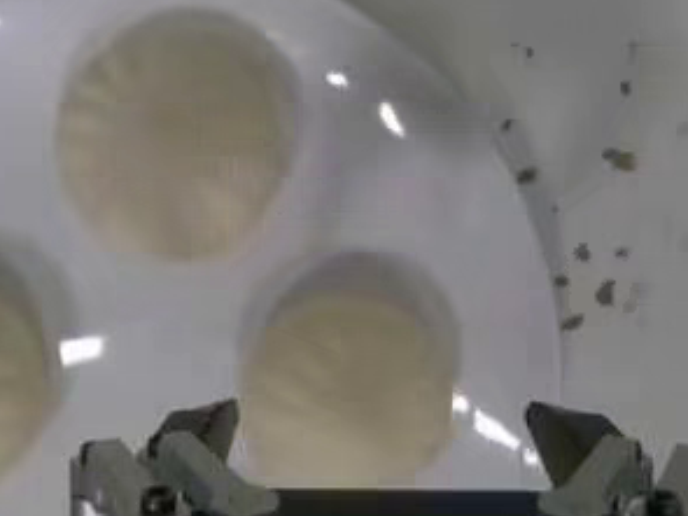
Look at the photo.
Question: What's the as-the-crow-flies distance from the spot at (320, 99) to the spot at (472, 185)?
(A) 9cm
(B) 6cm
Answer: B

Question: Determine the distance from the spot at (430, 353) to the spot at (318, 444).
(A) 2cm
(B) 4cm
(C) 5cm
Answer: C

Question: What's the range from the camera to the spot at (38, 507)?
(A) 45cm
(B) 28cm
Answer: B

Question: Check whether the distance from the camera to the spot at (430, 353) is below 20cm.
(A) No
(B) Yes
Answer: A

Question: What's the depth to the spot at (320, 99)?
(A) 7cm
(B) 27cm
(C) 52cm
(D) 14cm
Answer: B

